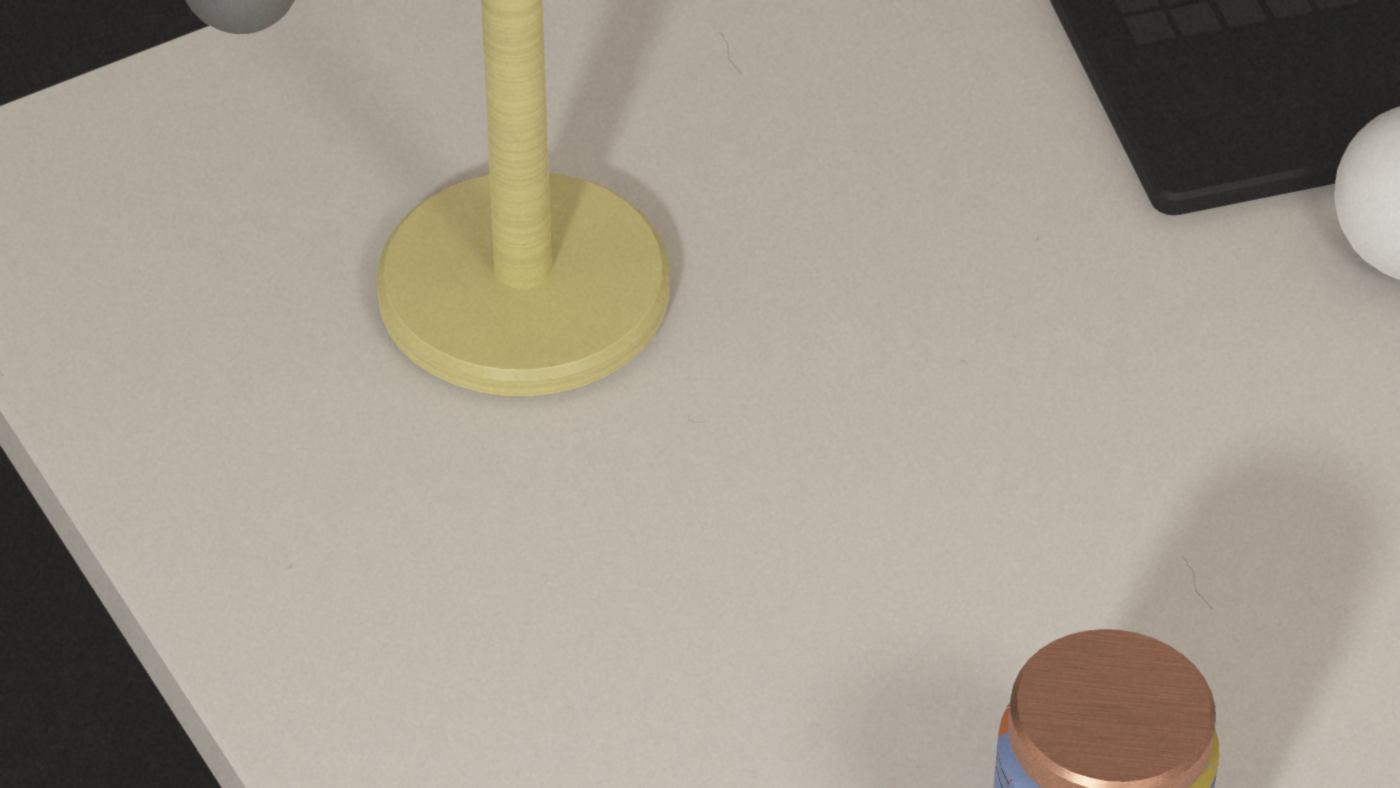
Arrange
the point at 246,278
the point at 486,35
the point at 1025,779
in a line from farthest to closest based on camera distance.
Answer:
1. the point at 246,278
2. the point at 486,35
3. the point at 1025,779

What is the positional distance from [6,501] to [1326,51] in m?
1.04

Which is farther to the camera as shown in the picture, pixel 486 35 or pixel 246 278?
pixel 246 278

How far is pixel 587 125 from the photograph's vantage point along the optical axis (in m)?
1.60

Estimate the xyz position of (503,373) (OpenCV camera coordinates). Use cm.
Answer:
(-7.1, -0.7, 149.3)

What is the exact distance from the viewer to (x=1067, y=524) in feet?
4.80

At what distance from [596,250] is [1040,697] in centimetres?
33.5

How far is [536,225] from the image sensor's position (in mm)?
1498

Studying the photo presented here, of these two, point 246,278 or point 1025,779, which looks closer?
point 1025,779

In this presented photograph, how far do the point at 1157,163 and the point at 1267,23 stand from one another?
0.303ft

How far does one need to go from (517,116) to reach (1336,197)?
0.31 m

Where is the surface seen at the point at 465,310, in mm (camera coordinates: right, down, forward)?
(-86, -31, 1512)

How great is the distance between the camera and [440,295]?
4.978 feet

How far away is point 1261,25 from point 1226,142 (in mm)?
69

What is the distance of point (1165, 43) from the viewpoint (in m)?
1.61

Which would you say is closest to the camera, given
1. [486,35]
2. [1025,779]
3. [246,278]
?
[1025,779]

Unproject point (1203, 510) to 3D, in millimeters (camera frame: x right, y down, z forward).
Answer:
(179, 41, 1466)

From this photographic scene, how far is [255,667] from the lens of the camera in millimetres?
1417

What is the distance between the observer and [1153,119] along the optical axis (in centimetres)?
158.4

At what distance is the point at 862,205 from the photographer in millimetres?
1569

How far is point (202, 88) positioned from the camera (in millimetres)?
1612

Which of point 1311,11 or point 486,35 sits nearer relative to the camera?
point 486,35

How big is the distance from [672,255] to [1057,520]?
189 millimetres
